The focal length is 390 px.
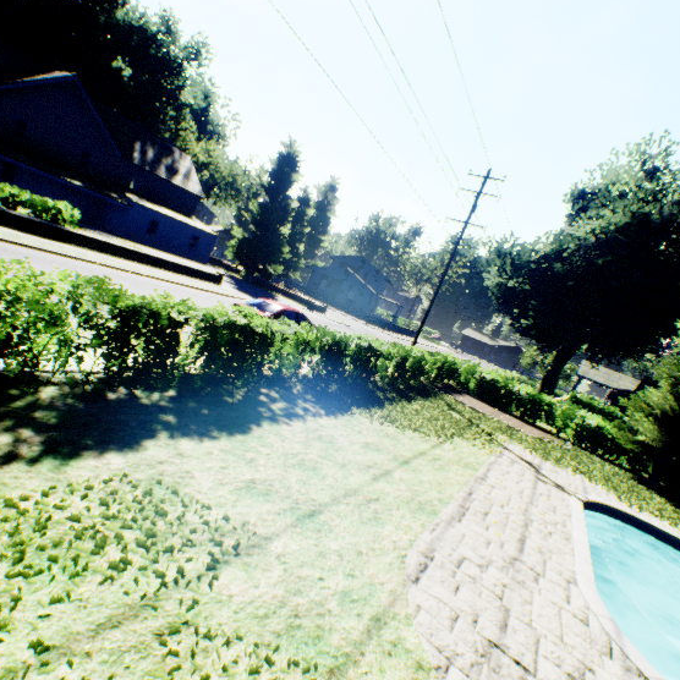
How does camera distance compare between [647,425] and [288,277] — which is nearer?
[647,425]

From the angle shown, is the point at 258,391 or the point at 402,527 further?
the point at 258,391

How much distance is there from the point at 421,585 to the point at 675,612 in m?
12.5

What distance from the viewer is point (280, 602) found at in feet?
12.8

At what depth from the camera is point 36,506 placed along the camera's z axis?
3818 mm

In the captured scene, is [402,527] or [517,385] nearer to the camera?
[402,527]

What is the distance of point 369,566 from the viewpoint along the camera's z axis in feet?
16.3

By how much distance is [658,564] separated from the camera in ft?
39.7

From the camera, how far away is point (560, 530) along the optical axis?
28.8ft

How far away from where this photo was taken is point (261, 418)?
26.9ft

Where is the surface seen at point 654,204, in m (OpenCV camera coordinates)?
(24.12, -10.31, 30.46)

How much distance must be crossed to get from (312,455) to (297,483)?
1224 mm

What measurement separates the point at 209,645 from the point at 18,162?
37148 mm

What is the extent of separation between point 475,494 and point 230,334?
6474mm

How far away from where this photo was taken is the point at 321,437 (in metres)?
8.52

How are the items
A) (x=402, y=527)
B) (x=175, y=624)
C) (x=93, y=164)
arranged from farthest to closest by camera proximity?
(x=93, y=164) > (x=402, y=527) > (x=175, y=624)

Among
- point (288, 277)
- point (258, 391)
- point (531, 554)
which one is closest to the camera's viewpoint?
point (531, 554)

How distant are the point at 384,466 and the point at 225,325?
4.50 metres

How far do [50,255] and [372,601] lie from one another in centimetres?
1797

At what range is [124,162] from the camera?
3881cm

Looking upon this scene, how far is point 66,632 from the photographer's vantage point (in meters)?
2.87

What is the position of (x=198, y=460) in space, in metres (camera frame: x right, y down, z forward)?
(-2.11, 1.80, 5.78)

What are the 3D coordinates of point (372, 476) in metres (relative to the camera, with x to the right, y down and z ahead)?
(0.63, 2.68, 7.63)
